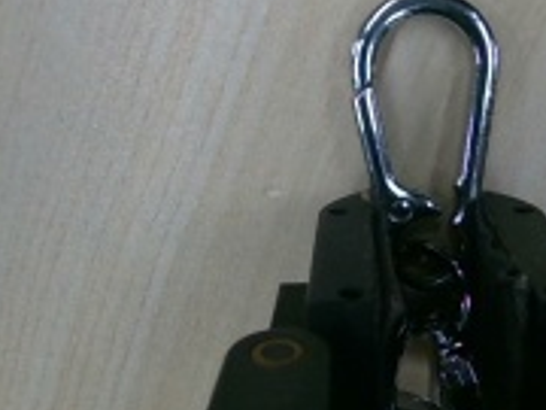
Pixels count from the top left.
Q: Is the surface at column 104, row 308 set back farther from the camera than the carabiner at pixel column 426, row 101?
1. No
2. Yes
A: 2
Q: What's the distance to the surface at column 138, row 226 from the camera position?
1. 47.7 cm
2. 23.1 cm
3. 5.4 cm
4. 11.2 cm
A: 4
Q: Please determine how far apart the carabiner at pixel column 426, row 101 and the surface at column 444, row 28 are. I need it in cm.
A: 1.1 cm
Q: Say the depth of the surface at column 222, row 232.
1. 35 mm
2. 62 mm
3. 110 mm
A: 3
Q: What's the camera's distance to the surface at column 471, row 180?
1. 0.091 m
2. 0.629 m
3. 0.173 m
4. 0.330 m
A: 1
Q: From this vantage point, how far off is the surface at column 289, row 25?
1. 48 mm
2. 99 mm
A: 2
